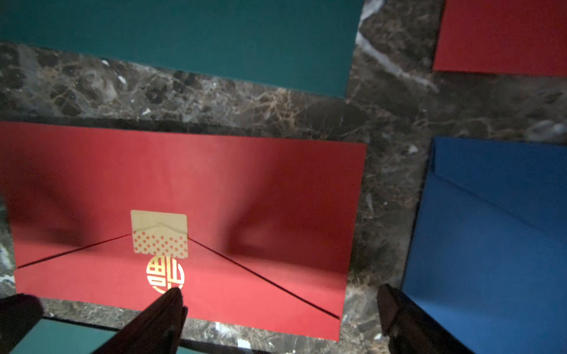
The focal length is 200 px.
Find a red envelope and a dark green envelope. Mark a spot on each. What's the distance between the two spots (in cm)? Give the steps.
Red envelope: pixel (266, 196), depth ≈ 10.7 cm
Dark green envelope: pixel (284, 43), depth ≈ 9.6 cm
Offset in the image plane ≈ 7.0 cm
Depth offset = 10.7 - 9.6 = 1.1 cm
Straight-line distance = sqrt(offset in the image plane^2 + depth offset^2) = sqrt(7.0^2 + 1.1^2) = 7.1 cm
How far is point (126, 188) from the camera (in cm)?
11.6
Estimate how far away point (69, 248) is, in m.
0.129
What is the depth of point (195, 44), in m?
0.101
